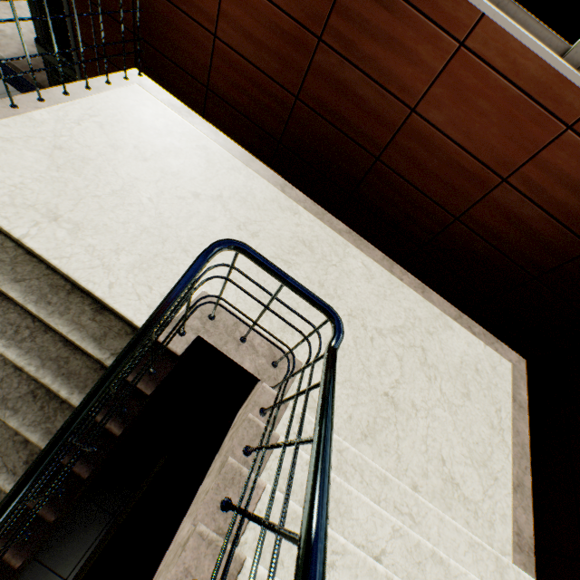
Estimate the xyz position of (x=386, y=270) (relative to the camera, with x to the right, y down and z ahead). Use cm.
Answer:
(115, -23, 347)

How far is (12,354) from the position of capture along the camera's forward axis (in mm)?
2023

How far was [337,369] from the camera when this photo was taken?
2553 mm

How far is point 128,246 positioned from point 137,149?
47.7 inches

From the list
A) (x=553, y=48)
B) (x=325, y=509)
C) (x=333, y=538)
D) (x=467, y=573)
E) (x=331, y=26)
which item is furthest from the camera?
(x=331, y=26)

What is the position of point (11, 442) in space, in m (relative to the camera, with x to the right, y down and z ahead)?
(-1.98, 1.09, 2.06)

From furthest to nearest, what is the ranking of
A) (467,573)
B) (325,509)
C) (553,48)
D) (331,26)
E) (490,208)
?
(490,208)
(331,26)
(553,48)
(467,573)
(325,509)

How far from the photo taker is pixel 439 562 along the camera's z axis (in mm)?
1765

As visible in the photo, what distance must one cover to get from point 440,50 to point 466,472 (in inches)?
136

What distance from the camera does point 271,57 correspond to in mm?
2750

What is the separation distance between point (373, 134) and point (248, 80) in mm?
1414

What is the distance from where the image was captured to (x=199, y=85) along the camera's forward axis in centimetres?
327

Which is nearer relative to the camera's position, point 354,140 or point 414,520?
point 414,520

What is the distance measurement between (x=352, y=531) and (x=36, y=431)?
7.14 feet

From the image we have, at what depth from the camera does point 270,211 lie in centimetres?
320

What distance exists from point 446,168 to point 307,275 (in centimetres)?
162

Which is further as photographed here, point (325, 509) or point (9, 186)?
point (9, 186)

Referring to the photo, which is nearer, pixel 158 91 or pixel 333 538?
pixel 333 538

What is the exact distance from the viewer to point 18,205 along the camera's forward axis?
2191 mm

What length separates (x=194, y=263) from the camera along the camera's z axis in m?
1.44

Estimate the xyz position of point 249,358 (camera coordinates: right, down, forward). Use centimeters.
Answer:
(-32, 54, 230)

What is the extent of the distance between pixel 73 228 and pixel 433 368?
3.50 meters

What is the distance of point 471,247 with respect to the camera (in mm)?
3045
